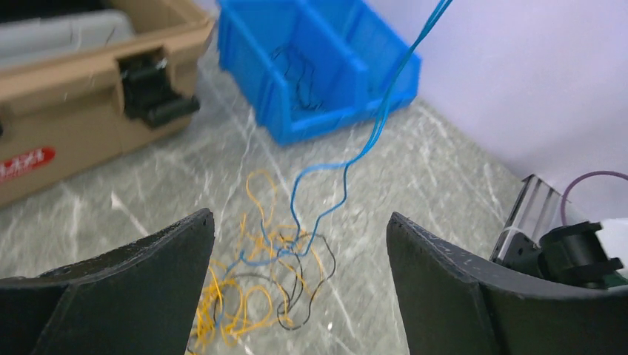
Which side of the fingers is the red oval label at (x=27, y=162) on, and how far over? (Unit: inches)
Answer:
10.9 inches to the left
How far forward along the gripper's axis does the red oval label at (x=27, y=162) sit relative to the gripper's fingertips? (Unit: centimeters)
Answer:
12.6 centimeters
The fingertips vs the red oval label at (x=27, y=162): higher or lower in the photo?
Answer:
lower
